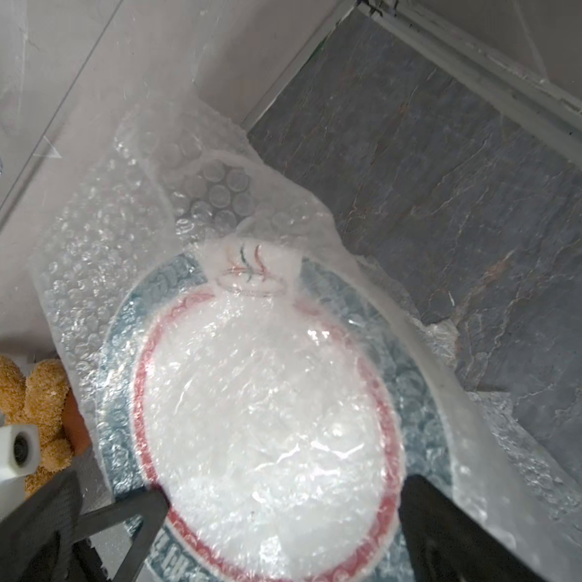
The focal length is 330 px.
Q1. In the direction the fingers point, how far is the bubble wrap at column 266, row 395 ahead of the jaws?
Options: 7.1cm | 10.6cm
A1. 7.1cm

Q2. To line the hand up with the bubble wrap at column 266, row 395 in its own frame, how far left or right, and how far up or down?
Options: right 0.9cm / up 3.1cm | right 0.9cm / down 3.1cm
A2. right 0.9cm / down 3.1cm

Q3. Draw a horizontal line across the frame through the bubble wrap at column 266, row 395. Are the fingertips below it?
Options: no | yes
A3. yes

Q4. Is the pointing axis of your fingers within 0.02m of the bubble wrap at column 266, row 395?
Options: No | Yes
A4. No

